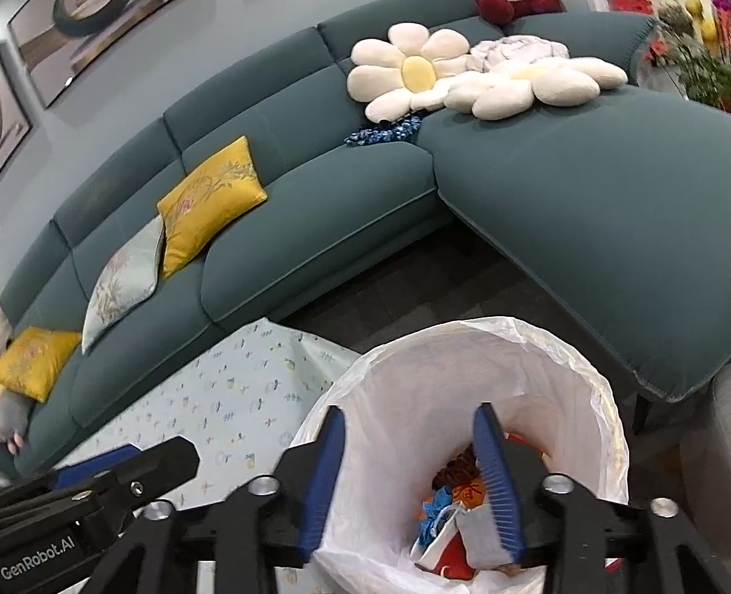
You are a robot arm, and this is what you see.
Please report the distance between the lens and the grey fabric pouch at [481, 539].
30 cm
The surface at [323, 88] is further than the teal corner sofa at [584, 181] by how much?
76 cm
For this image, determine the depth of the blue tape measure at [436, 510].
34 cm
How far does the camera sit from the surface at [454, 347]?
33 cm
